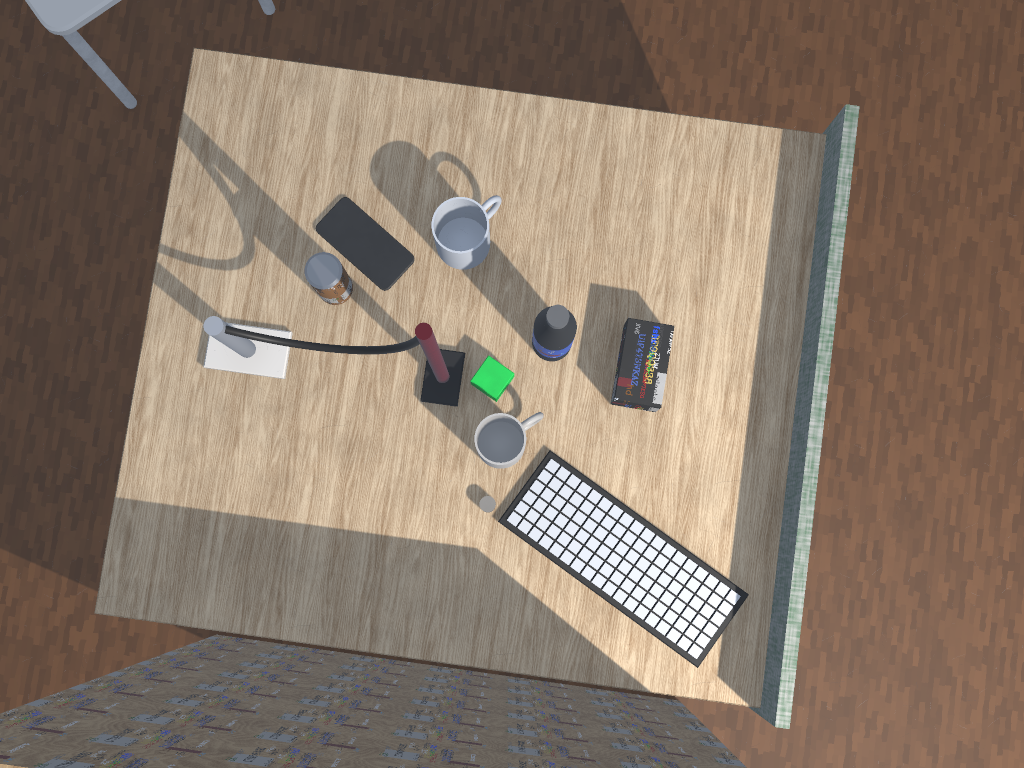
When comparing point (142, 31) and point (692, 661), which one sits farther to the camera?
point (142, 31)

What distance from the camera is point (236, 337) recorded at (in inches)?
68.53

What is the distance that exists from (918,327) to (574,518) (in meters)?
1.305

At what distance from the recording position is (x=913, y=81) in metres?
2.878

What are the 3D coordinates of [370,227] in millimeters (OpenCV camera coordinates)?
(-213, -236, 1902)

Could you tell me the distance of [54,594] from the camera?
2.739 m

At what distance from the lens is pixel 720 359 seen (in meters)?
1.890

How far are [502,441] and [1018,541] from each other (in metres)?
1.454

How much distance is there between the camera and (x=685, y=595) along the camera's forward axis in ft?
6.014

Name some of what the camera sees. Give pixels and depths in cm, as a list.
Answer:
- phone (365, 243): 189.9 cm
- mug (463, 231): 190.6 cm

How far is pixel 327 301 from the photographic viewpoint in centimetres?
187.0

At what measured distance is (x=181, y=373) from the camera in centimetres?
188.4

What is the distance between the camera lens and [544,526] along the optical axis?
6.049 feet

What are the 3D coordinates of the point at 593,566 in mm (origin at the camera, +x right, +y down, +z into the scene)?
(119, 265, 1837)

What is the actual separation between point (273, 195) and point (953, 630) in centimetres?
175.7

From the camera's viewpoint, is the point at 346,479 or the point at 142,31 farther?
the point at 142,31

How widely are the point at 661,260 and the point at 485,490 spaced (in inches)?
17.16
